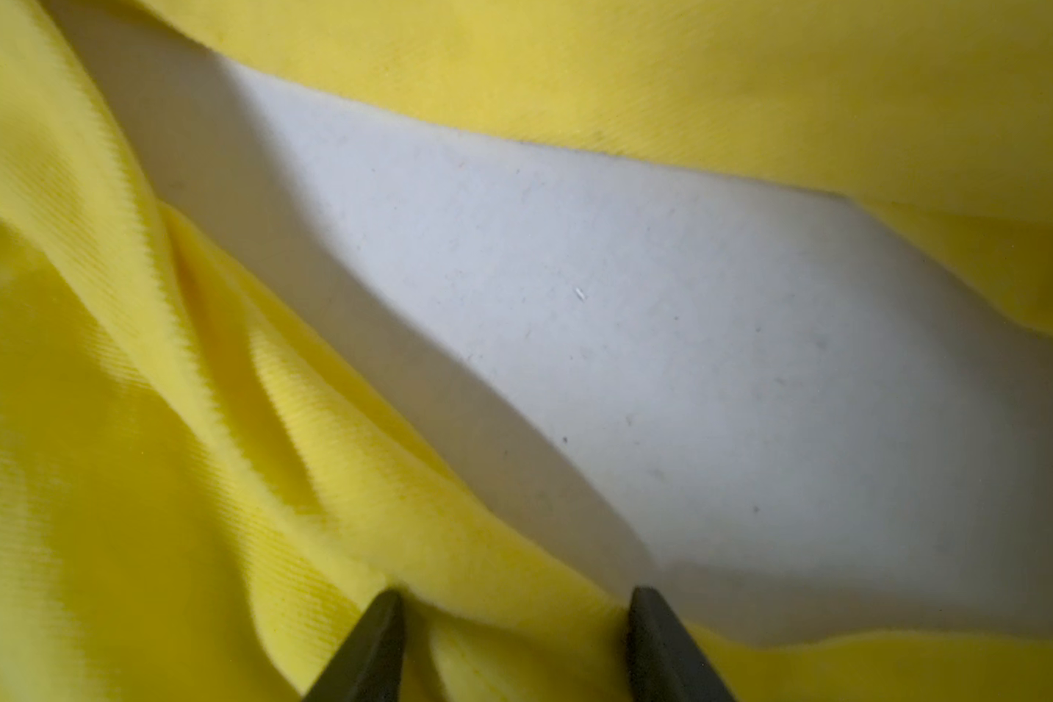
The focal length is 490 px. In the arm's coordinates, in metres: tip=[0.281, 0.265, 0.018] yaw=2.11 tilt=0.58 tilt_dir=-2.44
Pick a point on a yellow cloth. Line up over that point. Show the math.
Yellow cloth: at (112, 499)
Spot straight below the gripper: (508, 621)
Error right in the image ≈ -0.078 m
Error up in the image ≈ 0.021 m
Image right, in the arm's axes = (cos(yaw), sin(yaw)) = (cos(2.11), sin(2.11)) = (-0.513, 0.858)
Image up, in the arm's axes = (-sin(yaw), cos(yaw)) = (-0.858, -0.513)
Move = error right * image right + error up * image up = -0.078 * (-0.513, 0.858) + 0.021 * (-0.858, -0.513) = (0.022, -0.078) m
New position = tip + move = (0.281, 0.265) + (0.022, -0.078) = (0.303, 0.187) m
Length of the move = sqrt(0.022^2 + (-0.078)^2) = 0.081 m
Lined up before moving (within 0.02 m)? 0.081 >= 0.02, so no
